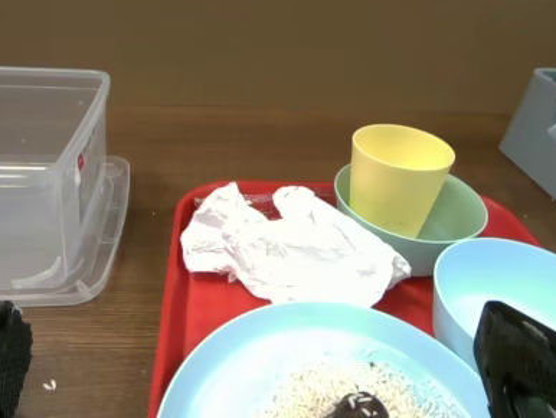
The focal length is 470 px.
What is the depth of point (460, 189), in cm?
39.3
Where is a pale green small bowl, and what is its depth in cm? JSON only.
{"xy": [458, 216], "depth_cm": 37.9}
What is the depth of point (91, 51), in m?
0.57
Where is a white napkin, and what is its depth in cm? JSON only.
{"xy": [304, 257], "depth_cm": 33.9}
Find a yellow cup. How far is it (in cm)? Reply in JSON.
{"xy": [391, 170], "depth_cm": 33.5}
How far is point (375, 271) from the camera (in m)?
0.33
